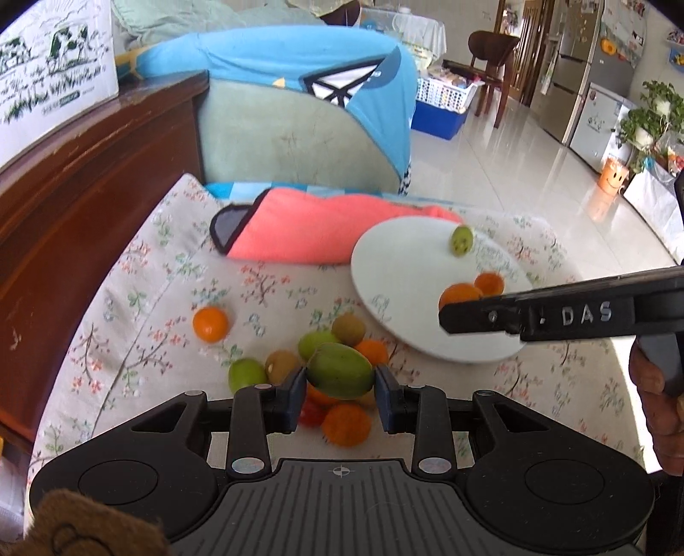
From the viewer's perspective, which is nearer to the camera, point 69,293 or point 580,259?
point 69,293

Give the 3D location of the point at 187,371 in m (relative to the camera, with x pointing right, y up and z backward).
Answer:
(-0.128, -0.062, -0.236)

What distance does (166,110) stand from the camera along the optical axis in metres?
0.284

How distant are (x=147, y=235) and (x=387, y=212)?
0.931 ft

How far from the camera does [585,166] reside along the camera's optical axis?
6.424 ft

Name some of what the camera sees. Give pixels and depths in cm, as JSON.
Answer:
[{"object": "floral tablecloth", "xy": [141, 308], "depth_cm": 27.1}, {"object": "green fruit", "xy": [339, 370], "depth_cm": 14.4}]

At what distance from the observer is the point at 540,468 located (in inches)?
2.03

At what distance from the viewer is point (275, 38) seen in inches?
12.41

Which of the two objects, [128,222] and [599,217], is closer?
[128,222]

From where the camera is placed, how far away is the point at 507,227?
43.2 cm

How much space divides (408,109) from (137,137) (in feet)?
1.149

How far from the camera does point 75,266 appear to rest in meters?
0.212

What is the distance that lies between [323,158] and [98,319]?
0.367 m

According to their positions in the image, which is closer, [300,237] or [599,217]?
[300,237]

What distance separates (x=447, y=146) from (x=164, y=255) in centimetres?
166.4

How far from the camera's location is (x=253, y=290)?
0.302 metres

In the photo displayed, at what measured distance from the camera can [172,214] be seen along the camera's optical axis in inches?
13.17

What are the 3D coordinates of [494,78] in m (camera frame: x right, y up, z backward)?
(1.112, 1.589, -1.737)
